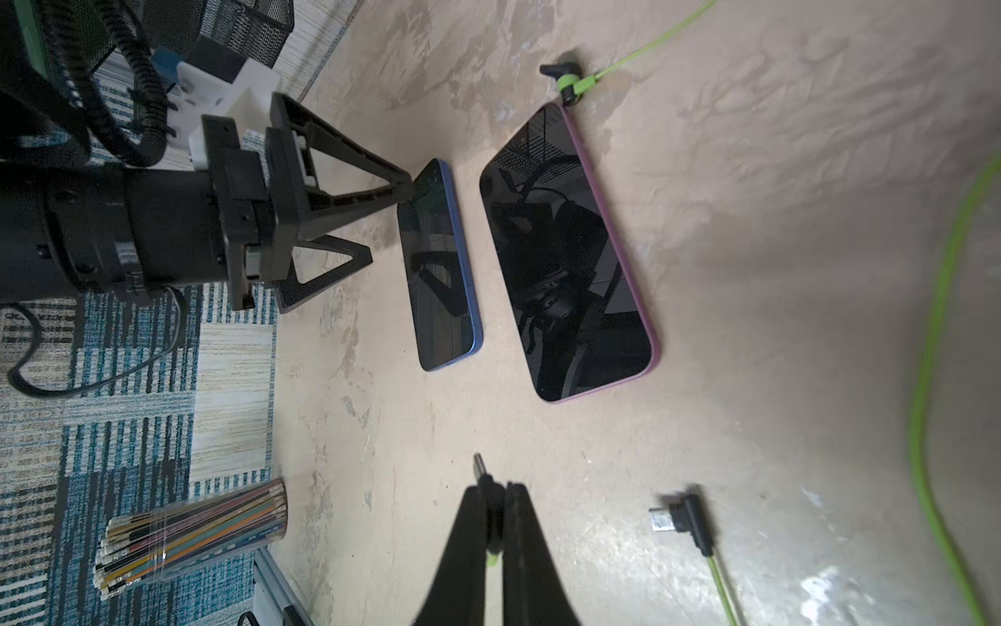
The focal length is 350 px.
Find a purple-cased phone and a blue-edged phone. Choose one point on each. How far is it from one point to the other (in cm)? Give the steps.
Purple-cased phone: pixel (582, 320), depth ≈ 18.3 cm
Blue-edged phone: pixel (436, 259), depth ≈ 27.9 cm
Gap in the image plane ≈ 10.1 cm
Depth gap = 27.9 − 18.3 = 9.6 cm
Distance = √(gap in the image plane² + depth gap²) = √(10.1² + 9.6²) = 13.9 cm
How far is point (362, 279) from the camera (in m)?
0.388
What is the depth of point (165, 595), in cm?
57.2
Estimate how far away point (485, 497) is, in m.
0.087
